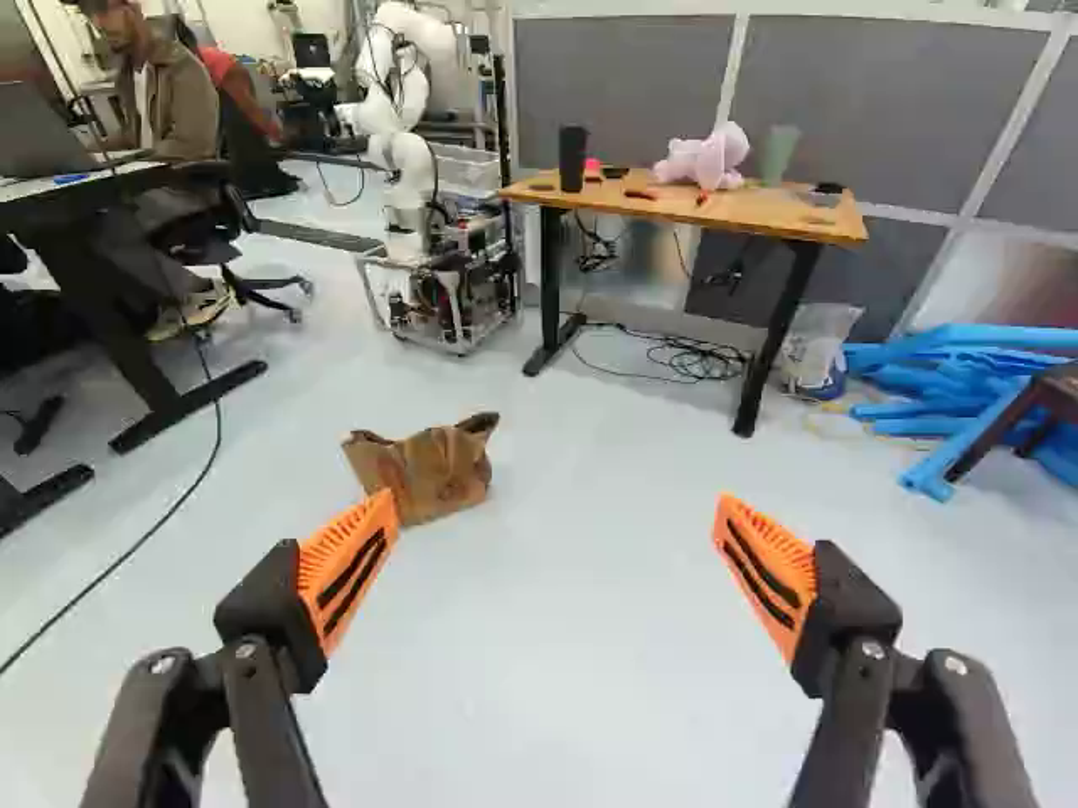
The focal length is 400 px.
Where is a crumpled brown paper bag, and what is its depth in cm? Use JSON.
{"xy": [432, 468], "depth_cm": 109.0}
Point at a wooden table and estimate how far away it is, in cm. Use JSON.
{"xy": [733, 206], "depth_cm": 122.9}
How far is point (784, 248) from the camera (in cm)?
159.6
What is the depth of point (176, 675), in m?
0.098
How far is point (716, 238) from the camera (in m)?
1.674
